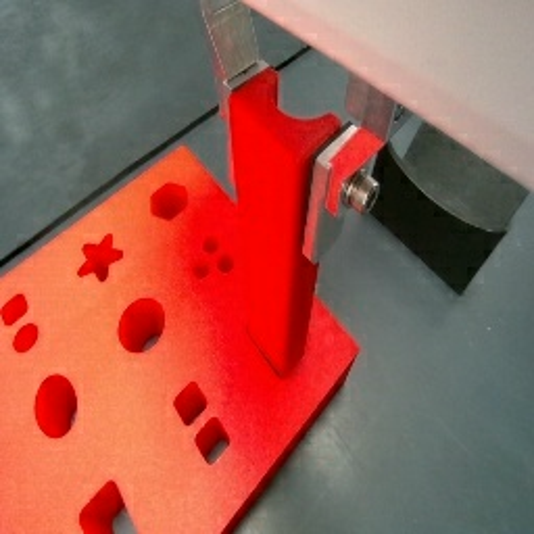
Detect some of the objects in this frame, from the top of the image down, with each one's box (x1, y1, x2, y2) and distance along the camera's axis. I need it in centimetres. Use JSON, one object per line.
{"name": "black curved object", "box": [371, 146, 507, 294], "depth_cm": 29.7}
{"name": "red board with holes", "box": [0, 148, 357, 534], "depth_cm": 23.3}

